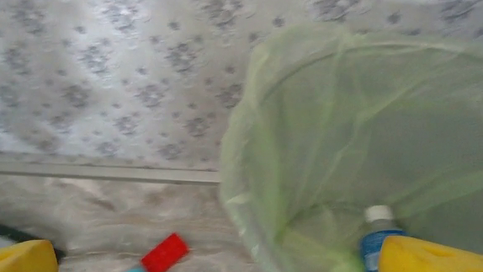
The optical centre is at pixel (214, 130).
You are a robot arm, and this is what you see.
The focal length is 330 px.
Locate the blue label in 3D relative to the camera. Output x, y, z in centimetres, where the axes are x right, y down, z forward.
(20.1, 14.5, 41.8)
